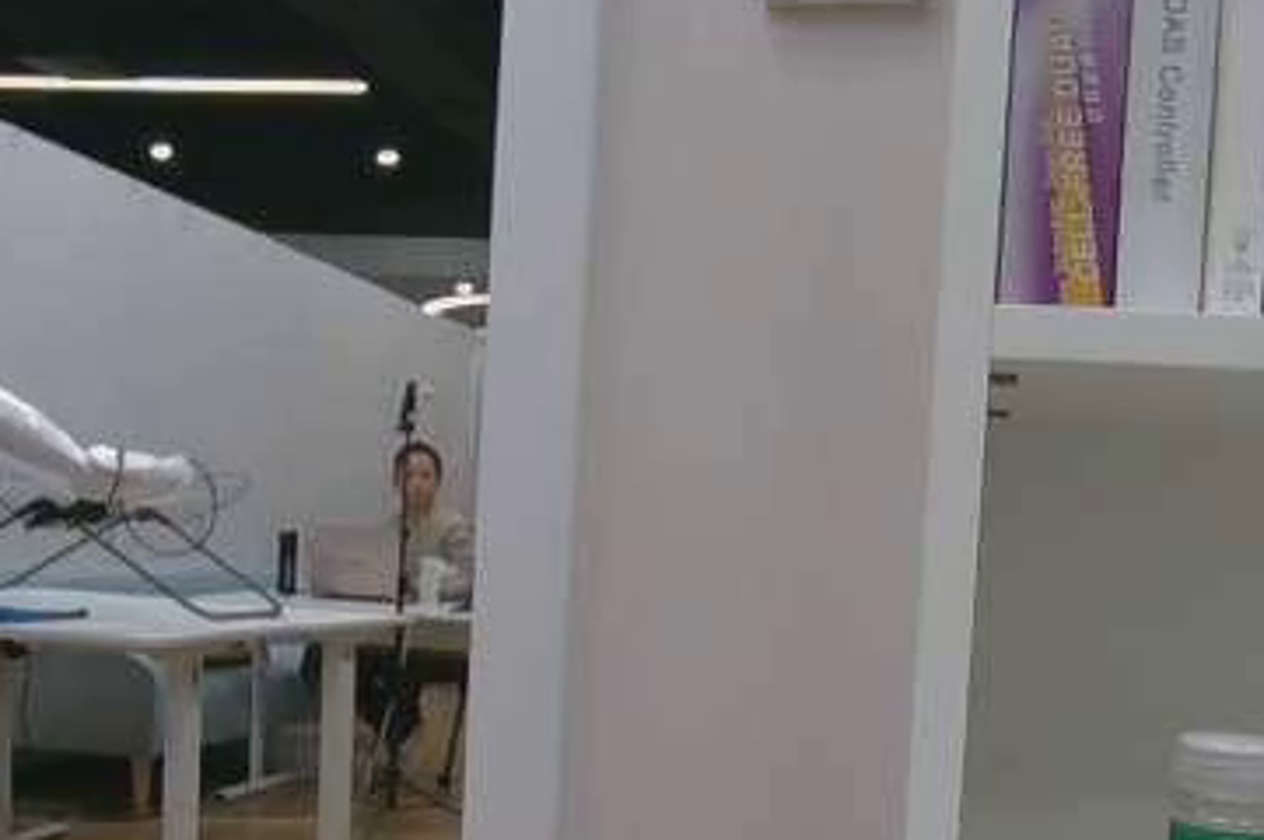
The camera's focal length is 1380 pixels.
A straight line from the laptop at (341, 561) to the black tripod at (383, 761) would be 68.7 cm long.
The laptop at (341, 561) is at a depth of 452.2 cm.
